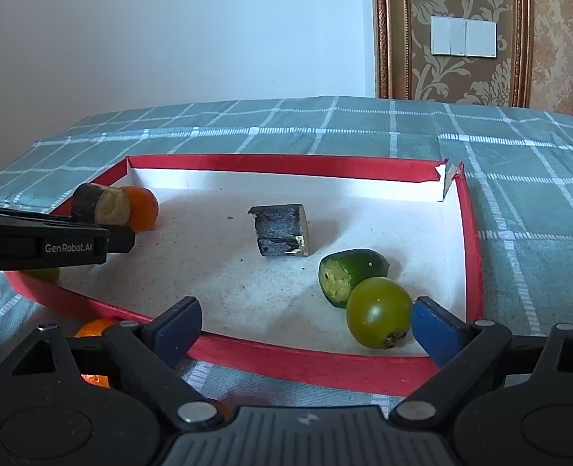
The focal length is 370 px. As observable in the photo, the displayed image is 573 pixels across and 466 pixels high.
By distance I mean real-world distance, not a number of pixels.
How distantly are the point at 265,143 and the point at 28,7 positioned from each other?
34.63 inches

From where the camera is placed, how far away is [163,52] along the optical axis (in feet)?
2.604

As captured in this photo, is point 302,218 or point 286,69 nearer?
point 302,218

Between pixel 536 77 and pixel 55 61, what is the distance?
130.4cm

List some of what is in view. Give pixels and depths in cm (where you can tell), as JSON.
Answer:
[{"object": "orange fruit", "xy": [94, 330]}, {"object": "green round fruit", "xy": [378, 312], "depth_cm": 16.6}]

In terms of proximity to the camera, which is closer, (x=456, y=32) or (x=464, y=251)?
(x=464, y=251)

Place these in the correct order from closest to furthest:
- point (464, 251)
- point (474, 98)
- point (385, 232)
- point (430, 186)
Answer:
point (464, 251) < point (385, 232) < point (430, 186) < point (474, 98)

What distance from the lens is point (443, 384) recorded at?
64mm

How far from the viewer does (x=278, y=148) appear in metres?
0.427

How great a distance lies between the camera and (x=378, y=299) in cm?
16.8

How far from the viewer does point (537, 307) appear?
7.28 inches

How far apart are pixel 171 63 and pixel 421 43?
0.587 m

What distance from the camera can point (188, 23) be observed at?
2.486 ft

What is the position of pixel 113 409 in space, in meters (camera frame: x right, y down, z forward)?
(-0.031, 0.031, 0.056)

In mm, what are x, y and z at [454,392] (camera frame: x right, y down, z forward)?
(31, 31, 61)

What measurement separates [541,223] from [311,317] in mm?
206

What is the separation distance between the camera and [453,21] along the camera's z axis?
669 mm

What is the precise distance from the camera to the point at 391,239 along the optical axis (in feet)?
0.838
